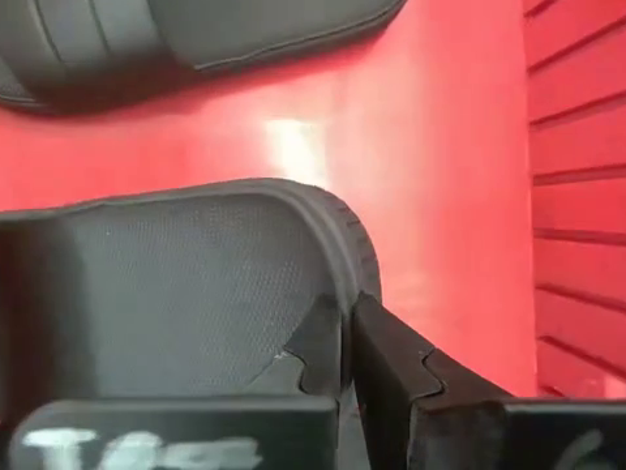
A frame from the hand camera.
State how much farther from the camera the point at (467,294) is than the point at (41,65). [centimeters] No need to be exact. About 7 cm
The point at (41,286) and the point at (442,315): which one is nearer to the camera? The point at (41,286)
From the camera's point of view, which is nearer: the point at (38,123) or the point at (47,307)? The point at (47,307)
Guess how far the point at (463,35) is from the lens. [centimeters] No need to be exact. About 25 cm
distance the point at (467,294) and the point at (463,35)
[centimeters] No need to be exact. About 15 cm
